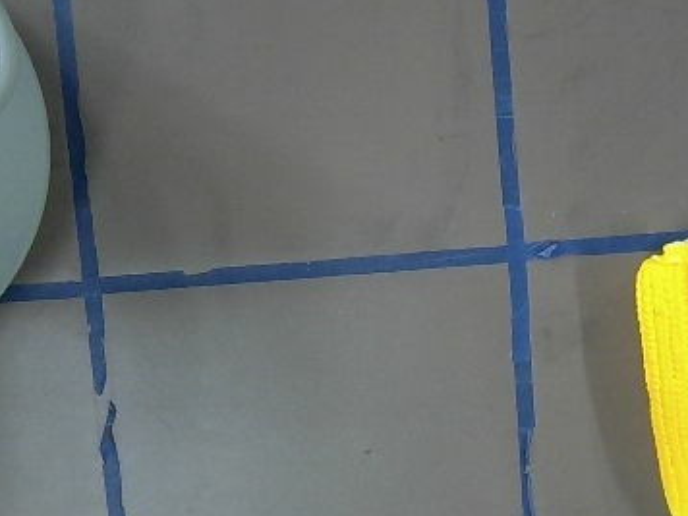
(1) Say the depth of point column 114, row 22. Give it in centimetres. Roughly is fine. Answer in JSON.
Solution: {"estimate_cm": 51}
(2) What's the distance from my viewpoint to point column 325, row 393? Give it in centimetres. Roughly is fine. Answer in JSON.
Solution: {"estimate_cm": 52}
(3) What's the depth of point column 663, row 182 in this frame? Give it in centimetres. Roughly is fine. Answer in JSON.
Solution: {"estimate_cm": 49}
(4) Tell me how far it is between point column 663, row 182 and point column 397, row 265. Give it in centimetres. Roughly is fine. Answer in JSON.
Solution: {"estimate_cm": 16}
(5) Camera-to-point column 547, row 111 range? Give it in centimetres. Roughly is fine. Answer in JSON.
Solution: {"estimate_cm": 49}
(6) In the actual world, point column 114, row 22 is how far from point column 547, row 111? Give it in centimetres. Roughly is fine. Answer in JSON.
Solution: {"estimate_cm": 25}
